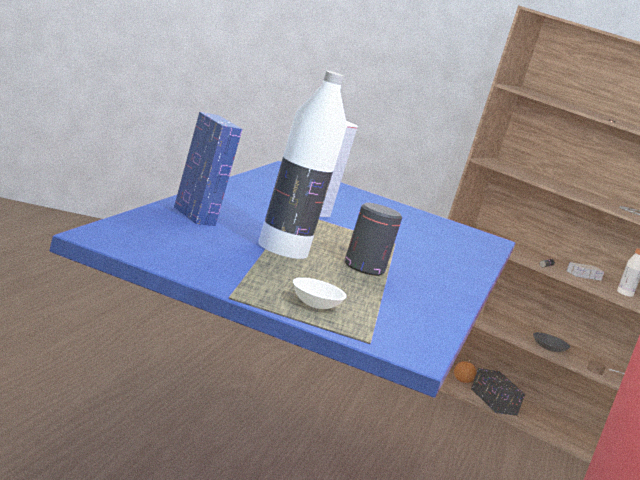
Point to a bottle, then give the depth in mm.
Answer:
(305, 172), 1809 mm

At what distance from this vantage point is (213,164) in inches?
73.32

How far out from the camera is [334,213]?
2279mm

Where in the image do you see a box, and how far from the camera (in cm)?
(207, 168), 187.1 cm

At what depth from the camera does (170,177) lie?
4.186m

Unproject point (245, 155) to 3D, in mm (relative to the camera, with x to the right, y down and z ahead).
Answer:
(-286, -324, 4228)

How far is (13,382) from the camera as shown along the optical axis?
2642 mm

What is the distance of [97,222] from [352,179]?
8.810ft

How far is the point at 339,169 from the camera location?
219.6 cm

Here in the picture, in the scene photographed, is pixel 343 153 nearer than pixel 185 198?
No

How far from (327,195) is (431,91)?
2223 mm

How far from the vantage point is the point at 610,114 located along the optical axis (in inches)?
132.15

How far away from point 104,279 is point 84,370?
739mm

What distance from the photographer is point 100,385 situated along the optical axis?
108.94 inches

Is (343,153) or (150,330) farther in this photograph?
(150,330)

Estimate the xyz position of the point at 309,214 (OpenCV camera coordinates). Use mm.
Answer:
(-17, -42, 1834)

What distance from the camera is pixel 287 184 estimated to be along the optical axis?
1822 millimetres

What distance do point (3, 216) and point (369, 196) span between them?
69.93 inches

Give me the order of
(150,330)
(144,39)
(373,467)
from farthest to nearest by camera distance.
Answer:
(144,39), (150,330), (373,467)
